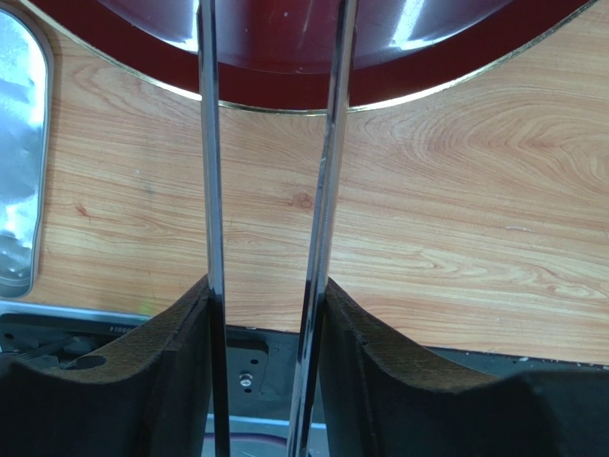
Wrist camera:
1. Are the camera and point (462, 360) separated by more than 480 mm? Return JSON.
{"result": false}
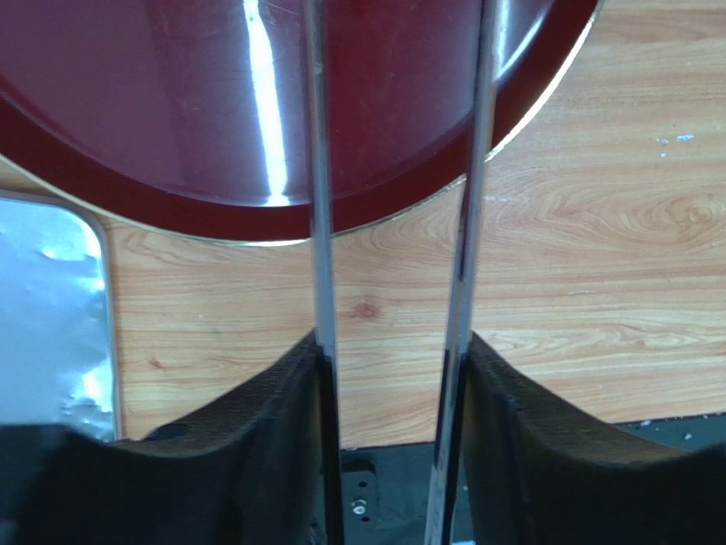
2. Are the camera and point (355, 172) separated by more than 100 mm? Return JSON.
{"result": true}
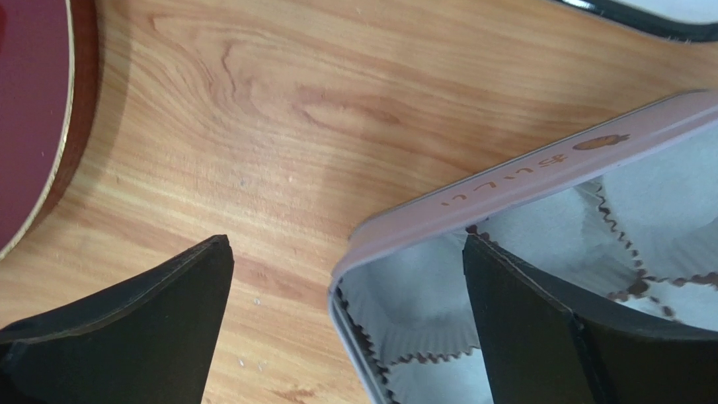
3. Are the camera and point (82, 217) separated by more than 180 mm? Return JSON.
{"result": true}
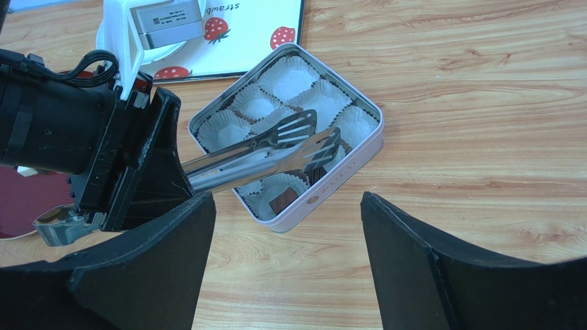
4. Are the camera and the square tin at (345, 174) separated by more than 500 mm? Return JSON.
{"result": false}
